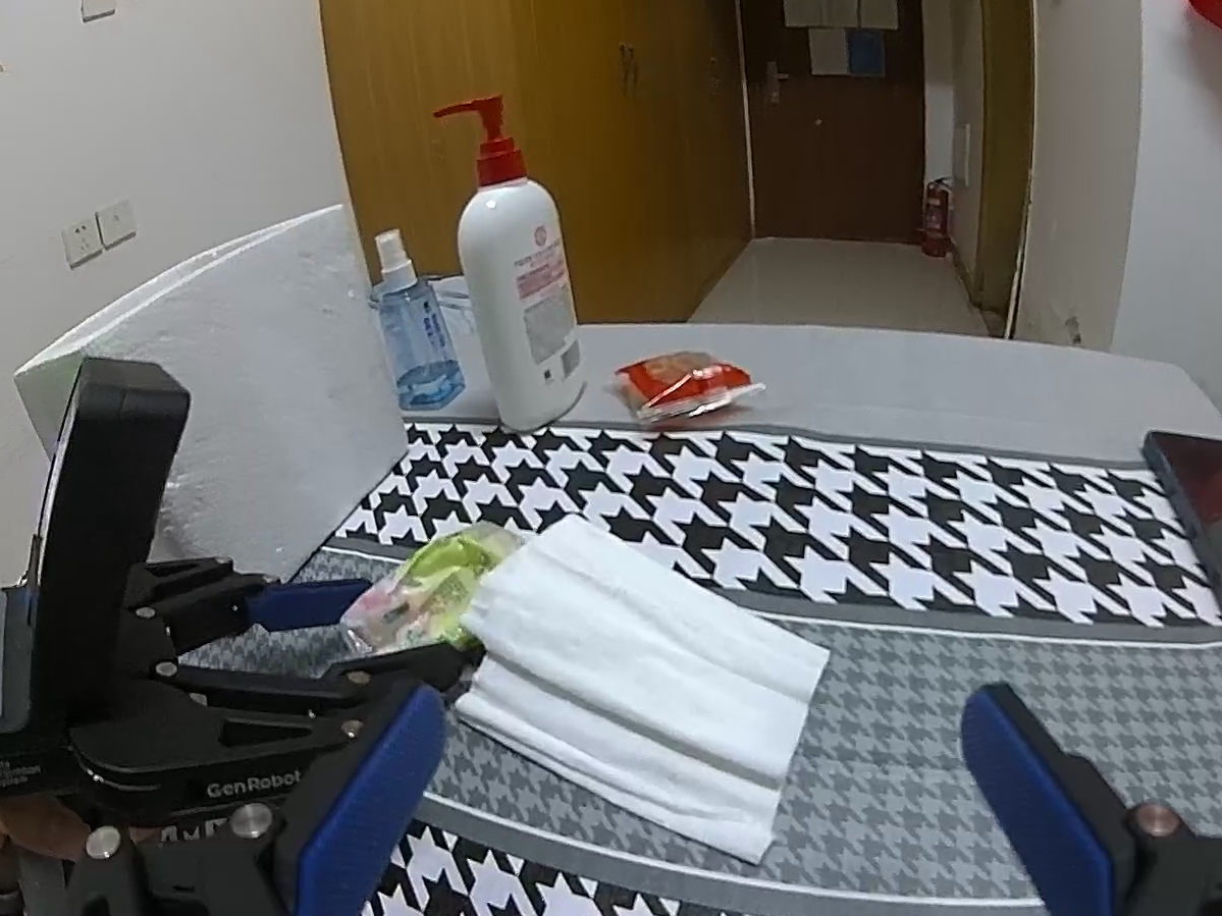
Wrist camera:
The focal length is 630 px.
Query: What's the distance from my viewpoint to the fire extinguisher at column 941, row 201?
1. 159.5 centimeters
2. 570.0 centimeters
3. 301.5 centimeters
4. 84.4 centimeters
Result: 3.
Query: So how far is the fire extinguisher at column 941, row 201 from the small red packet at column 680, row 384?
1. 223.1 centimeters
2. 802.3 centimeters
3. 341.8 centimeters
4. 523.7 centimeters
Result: 3.
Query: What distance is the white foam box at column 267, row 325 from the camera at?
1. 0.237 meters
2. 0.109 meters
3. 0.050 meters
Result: 1.
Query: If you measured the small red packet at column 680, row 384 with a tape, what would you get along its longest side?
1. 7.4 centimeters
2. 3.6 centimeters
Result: 1.
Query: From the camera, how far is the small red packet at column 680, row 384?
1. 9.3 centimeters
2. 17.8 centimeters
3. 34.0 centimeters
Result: 3.
